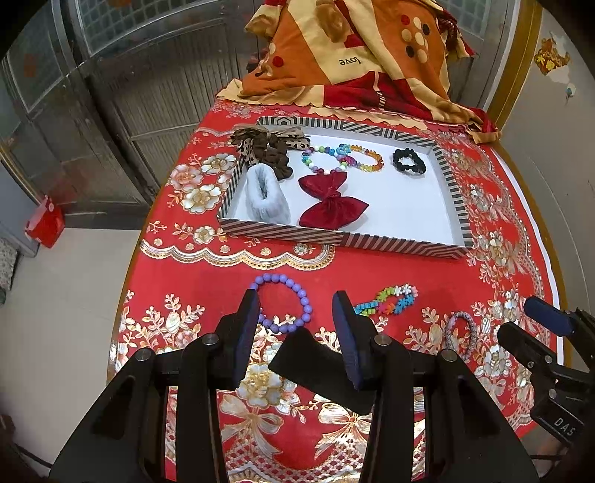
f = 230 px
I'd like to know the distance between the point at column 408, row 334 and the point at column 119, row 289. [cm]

About 148.0 centimeters

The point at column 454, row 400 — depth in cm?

About 4.5 centimeters

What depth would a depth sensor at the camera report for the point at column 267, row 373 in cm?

About 20.7 centimeters

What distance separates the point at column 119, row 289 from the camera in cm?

About 107.5 centimeters

